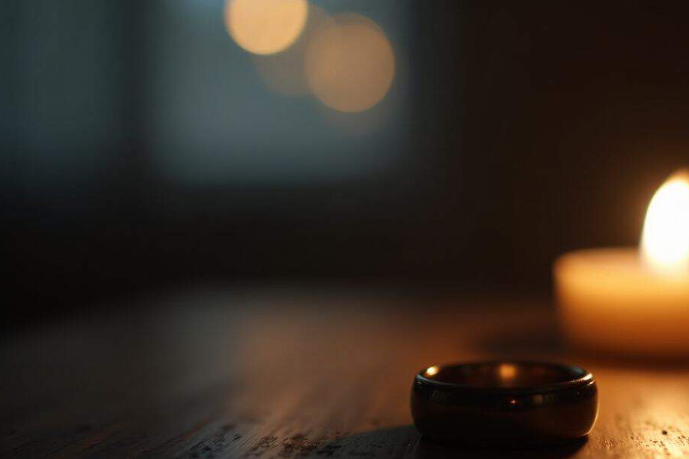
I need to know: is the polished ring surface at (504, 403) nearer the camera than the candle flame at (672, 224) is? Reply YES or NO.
YES
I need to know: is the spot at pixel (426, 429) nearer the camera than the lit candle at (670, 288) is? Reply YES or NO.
YES
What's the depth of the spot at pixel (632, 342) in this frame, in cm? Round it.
The depth is 24 cm.
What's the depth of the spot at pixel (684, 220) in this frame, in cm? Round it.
25 cm, roughly.
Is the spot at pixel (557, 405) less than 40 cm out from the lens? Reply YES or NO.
YES
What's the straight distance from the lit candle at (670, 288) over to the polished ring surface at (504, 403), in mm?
Straight line: 68 mm.
